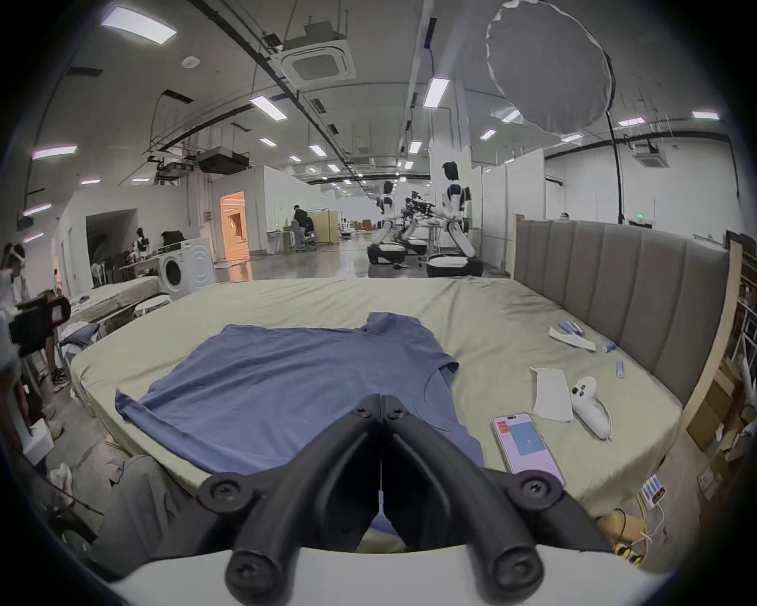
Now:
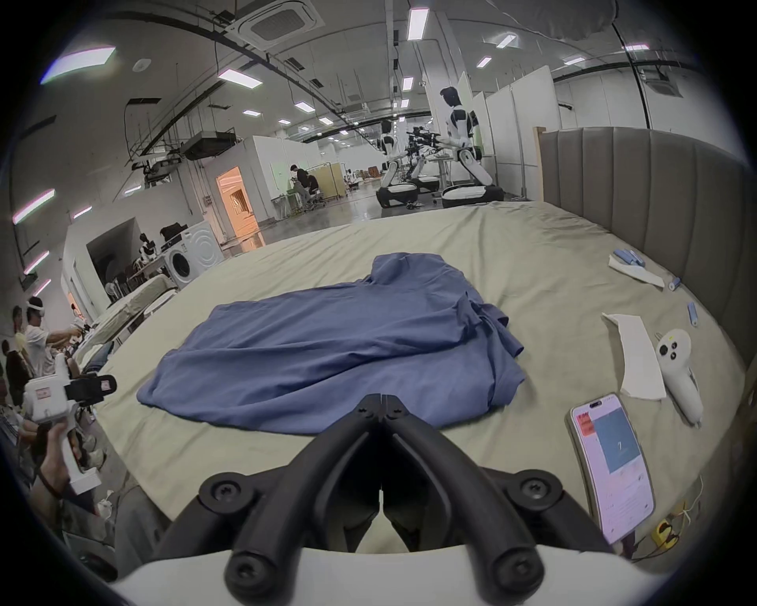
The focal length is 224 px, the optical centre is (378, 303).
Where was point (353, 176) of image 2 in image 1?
[347, 226]
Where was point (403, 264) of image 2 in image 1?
[391, 321]
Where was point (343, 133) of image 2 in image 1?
[346, 182]
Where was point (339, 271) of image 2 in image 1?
[339, 318]
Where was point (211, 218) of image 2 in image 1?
[207, 235]
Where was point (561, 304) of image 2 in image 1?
[500, 360]
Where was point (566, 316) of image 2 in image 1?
[502, 367]
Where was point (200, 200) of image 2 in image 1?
[200, 213]
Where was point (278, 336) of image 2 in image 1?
[289, 359]
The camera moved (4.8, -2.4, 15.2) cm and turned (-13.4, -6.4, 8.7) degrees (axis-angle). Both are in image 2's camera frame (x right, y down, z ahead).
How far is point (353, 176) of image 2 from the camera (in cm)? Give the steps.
Match in image 1: (347, 226)
Lens distortion: too large to triangulate
Estimated depth ≈ 699.4 cm
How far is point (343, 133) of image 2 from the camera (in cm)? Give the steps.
Match in image 1: (346, 182)
Lens distortion: too large to triangulate
Estimated depth ≈ 634.8 cm
